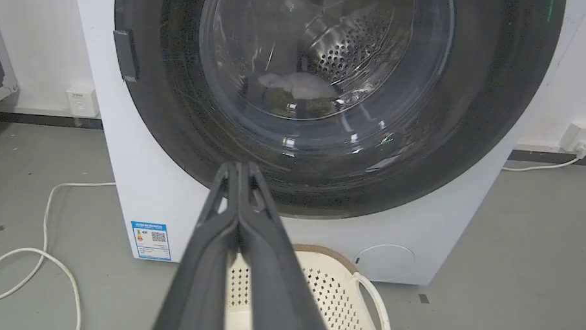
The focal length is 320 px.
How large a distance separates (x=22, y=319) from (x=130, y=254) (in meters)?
0.225

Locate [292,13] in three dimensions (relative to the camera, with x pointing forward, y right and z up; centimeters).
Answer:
(40.7, -0.1, 19.6)

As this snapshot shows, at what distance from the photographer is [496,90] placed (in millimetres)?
393

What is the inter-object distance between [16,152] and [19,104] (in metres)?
0.220

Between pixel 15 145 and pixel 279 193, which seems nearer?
pixel 279 193

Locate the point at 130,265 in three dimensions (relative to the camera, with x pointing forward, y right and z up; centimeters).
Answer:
(64.9, -35.2, -22.0)

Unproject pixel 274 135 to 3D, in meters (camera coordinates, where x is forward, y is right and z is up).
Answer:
(0.494, -0.030, 0.045)

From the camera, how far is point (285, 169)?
18.31 inches

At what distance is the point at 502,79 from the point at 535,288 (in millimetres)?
604

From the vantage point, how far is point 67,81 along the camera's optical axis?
3.176 feet

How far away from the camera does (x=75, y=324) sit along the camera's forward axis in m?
0.532

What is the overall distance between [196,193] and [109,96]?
0.208 metres

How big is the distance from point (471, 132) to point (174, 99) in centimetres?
37.9

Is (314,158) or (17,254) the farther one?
(17,254)

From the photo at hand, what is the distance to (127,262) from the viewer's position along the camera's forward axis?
653 millimetres

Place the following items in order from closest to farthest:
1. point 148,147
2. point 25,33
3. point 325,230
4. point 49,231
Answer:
point 148,147 < point 325,230 < point 49,231 < point 25,33

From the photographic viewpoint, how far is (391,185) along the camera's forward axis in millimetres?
469

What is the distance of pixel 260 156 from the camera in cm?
46.3

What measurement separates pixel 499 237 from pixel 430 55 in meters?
0.655

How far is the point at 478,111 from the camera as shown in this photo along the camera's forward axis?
40.8cm

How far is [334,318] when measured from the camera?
0.580 metres

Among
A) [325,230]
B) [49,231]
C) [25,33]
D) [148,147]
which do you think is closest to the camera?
[148,147]
